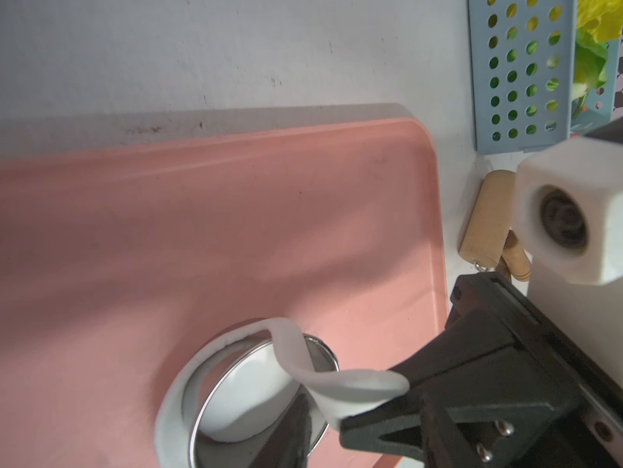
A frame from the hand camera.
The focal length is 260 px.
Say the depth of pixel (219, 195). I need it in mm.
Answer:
about 140mm
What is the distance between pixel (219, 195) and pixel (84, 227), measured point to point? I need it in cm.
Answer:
about 5cm
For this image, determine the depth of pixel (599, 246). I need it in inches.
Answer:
about 2in
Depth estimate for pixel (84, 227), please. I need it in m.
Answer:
about 0.12m
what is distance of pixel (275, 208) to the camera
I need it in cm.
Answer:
about 16cm
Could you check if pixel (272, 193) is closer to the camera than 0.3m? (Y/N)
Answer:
Y
